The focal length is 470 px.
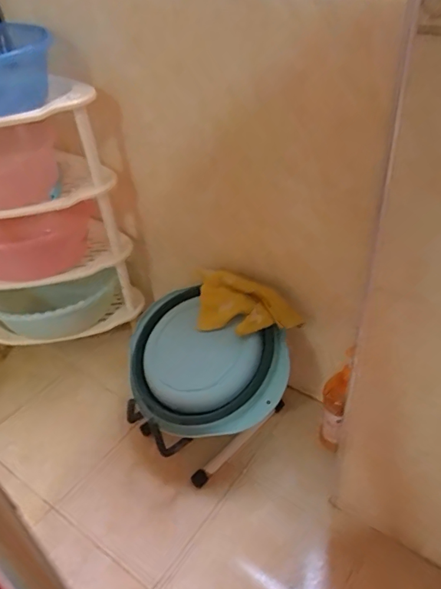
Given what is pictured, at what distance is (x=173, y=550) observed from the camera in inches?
37.18

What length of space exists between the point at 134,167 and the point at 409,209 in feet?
2.538

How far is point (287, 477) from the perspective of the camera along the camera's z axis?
1.007m

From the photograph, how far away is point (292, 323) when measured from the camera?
3.264ft

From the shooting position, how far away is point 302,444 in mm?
1054

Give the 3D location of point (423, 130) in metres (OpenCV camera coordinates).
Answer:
(0.211, -0.170, 0.482)

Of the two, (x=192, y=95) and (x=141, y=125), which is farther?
(x=141, y=125)

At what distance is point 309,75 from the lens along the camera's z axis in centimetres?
78.1

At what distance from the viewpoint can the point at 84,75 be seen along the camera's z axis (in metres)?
1.067

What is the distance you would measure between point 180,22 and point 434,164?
0.603m

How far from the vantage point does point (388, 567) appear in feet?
2.859

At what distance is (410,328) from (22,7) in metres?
1.076

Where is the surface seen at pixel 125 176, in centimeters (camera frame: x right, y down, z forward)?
(-23.5, -29.2, 118.8)

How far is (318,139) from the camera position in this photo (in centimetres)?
84.6

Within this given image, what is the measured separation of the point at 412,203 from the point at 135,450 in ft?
2.890

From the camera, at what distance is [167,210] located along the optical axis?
1.166m

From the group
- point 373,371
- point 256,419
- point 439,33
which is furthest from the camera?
point 256,419

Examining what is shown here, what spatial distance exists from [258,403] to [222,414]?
7.9 cm

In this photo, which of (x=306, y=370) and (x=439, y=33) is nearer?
(x=439, y=33)

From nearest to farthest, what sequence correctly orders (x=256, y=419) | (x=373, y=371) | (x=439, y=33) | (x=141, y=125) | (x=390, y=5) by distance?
(x=439, y=33)
(x=390, y=5)
(x=373, y=371)
(x=256, y=419)
(x=141, y=125)

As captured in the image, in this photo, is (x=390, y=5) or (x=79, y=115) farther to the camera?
(x=79, y=115)

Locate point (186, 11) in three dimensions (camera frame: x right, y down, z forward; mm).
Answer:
(-61, -507, 860)

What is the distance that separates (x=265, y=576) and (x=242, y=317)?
1.689 feet
